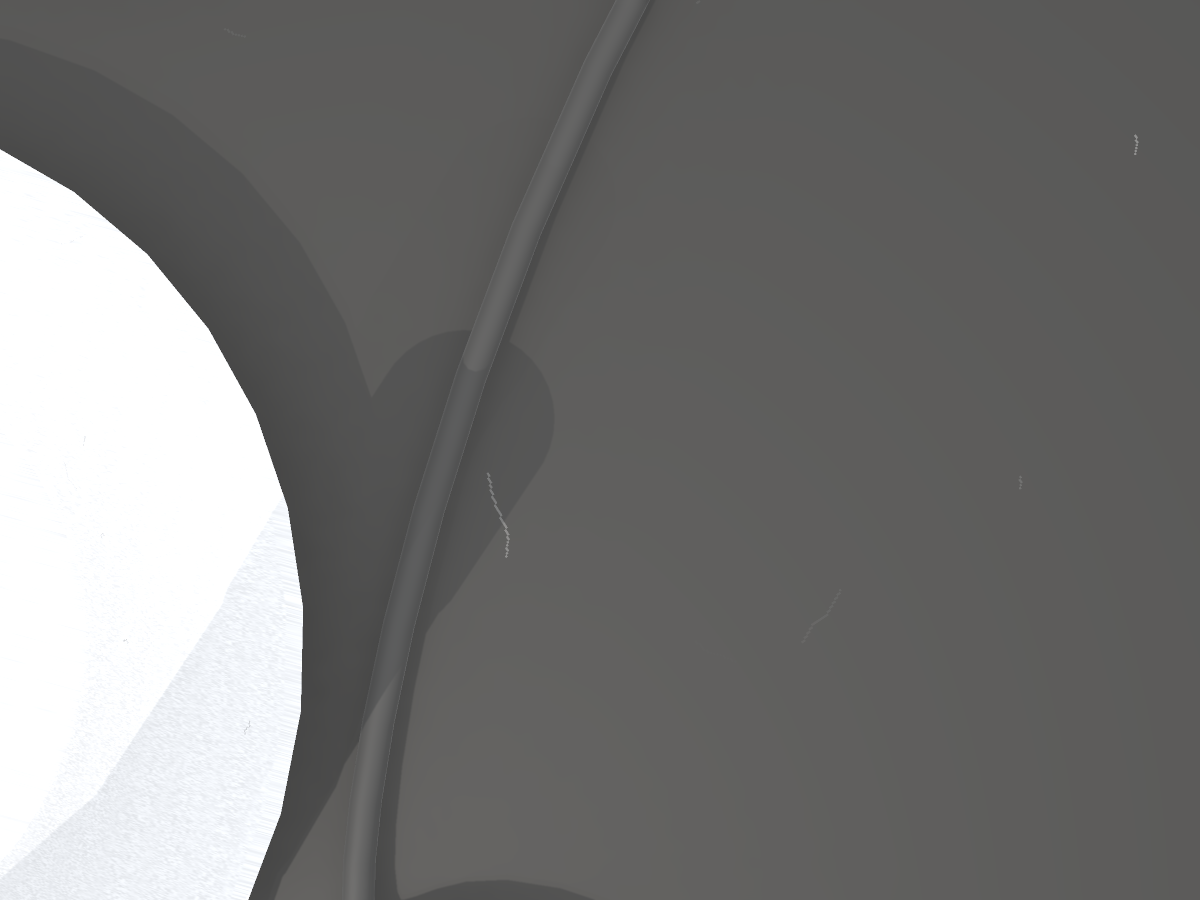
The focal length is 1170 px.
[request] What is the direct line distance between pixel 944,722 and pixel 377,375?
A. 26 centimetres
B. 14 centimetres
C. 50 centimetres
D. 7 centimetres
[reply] B. 14 centimetres
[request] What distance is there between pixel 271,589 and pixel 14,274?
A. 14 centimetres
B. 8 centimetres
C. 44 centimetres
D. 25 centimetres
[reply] B. 8 centimetres
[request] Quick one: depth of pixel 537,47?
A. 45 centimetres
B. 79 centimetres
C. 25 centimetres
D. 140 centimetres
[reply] C. 25 centimetres
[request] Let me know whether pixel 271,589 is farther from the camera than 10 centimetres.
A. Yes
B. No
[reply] A. Yes
